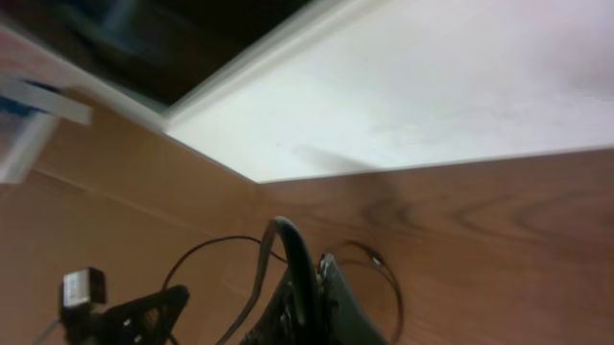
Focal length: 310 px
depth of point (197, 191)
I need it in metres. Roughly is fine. 0.97 m
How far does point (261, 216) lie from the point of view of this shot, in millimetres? 993 mm
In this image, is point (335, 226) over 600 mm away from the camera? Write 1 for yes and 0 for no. 1
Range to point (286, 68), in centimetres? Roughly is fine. 49 cm
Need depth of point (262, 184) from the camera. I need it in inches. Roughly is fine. 43 in
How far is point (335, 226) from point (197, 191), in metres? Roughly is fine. 0.48 m
